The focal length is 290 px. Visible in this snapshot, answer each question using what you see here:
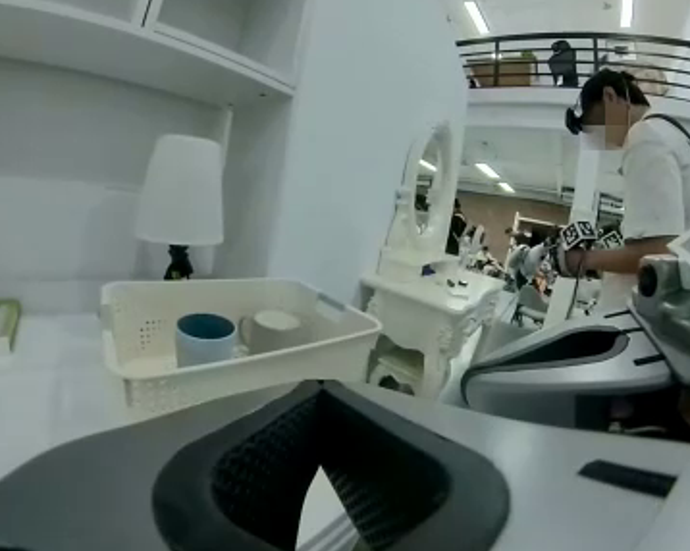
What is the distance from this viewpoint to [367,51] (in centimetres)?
91.9

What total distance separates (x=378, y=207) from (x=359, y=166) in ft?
0.767

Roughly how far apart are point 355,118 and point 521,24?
4.318 meters

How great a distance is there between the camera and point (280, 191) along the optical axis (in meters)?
0.528

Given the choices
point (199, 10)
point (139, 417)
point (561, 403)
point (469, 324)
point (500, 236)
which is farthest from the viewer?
point (500, 236)

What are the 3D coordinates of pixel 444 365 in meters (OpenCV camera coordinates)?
(0.400, 0.364, 1.150)

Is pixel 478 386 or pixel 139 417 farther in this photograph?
pixel 139 417

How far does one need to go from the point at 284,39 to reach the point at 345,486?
67.5cm

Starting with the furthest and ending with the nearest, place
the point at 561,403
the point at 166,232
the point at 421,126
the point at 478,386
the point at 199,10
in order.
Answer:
1. the point at 421,126
2. the point at 199,10
3. the point at 166,232
4. the point at 478,386
5. the point at 561,403

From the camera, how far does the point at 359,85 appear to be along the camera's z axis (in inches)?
37.32

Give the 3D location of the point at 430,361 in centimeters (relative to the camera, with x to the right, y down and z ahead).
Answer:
(34.8, 35.0, 116.4)

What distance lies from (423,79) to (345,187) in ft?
2.704

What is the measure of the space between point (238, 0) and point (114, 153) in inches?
19.61

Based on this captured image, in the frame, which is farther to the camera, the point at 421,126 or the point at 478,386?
the point at 421,126

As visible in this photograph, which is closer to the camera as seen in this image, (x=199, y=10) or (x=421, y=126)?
(x=199, y=10)

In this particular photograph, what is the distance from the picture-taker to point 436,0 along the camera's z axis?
1.227m

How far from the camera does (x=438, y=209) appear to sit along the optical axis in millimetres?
1803

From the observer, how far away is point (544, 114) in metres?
2.985

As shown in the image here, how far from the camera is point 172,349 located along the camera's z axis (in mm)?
453

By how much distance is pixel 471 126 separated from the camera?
3.654m

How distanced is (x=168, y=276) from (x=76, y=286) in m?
0.240

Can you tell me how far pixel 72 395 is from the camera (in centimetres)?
29.1

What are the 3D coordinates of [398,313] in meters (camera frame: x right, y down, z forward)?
(0.227, 0.163, 1.252)
